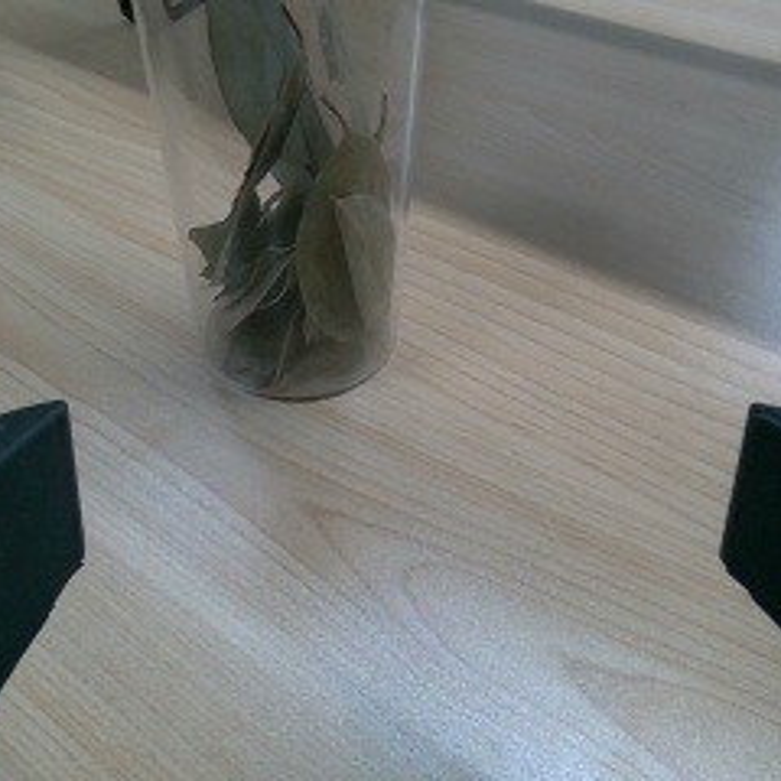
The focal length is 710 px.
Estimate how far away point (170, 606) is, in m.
0.168
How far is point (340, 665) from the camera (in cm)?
15.9
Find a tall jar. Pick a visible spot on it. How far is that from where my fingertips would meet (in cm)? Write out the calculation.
Where the fingertips would meet: at (392, 430), depth ≈ 11.2 cm
Tall jar: at (284, 76), depth ≈ 14.8 cm
Ahead = object depth - fingertip depth = 14.8 - 11.2 = 3.6 cm
Right of the fingertips ≈ -2.0 cm
Down from the fingertips ≈ -7.2 cm
Distance = sqrt(ahead^2 + right^2 + down^2) = sqrt(3.6^2 + (-2.0)^2 + (-7.2)^2) = 8.3 cm
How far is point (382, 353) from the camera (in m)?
0.215
